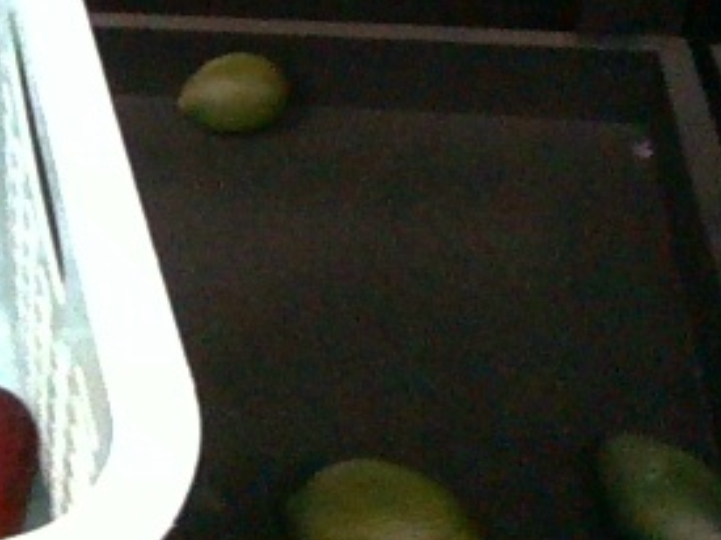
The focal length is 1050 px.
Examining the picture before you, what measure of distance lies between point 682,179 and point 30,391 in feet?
1.73

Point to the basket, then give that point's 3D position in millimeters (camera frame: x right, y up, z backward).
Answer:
[93,318], at (-62, -11, -239)

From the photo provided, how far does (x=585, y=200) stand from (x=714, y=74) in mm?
157

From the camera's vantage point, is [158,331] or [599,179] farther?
[599,179]

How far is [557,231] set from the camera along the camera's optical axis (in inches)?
30.60

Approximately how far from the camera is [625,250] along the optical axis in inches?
30.06

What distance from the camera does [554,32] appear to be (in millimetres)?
861

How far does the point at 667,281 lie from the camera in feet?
2.41

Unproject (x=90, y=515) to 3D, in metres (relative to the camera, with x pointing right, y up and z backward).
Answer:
(-0.054, -0.048, -0.208)

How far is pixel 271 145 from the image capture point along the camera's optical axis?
2.731 ft

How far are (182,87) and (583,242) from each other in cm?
35.0

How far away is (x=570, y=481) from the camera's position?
1.965 ft

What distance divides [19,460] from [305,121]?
50.3cm

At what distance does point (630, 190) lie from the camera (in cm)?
81.0

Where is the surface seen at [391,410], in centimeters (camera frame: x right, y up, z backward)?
(1.8, -8.2, -62.9)

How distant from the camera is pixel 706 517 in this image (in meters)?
0.54
